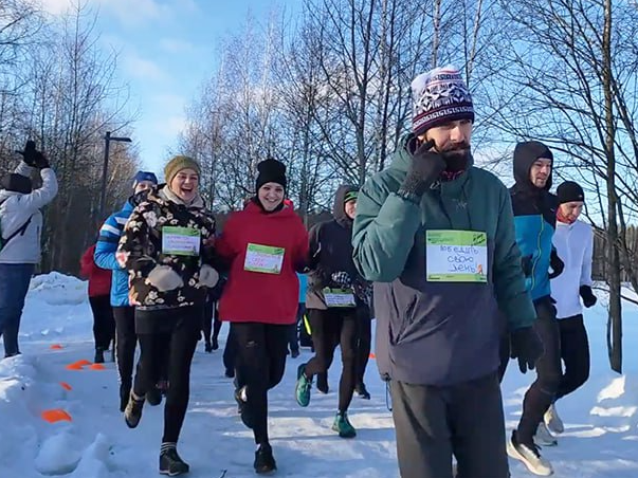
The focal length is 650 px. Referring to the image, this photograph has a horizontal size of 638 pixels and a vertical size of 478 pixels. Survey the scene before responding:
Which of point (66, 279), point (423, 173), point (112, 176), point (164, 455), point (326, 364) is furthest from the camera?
point (112, 176)

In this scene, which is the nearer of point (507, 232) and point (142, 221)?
point (507, 232)

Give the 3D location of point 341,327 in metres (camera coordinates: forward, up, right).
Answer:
(5.57, -0.76, 0.19)

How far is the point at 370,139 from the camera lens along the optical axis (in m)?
14.0

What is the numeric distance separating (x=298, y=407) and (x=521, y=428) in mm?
2206

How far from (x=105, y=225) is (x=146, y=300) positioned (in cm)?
156

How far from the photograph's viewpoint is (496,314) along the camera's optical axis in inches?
99.0

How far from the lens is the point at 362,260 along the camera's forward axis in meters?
2.36

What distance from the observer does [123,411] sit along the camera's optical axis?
17.8 feet

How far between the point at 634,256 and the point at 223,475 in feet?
21.5

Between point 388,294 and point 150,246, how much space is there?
2377mm

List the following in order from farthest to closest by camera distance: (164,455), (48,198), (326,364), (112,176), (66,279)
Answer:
1. (112,176)
2. (66,279)
3. (48,198)
4. (326,364)
5. (164,455)

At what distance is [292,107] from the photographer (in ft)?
53.5

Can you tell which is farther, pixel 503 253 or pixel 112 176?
pixel 112 176

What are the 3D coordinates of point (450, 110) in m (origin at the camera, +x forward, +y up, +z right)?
(2.44, 0.48, 0.49)

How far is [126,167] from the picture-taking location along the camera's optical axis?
4311 centimetres

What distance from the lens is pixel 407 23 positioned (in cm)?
1341

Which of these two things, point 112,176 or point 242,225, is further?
point 112,176

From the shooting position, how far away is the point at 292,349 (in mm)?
9563

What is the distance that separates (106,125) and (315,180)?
514 inches

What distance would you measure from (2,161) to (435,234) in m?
29.4

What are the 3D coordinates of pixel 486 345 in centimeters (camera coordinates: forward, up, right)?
(242, -40, 62)

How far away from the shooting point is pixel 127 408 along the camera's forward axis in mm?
4583
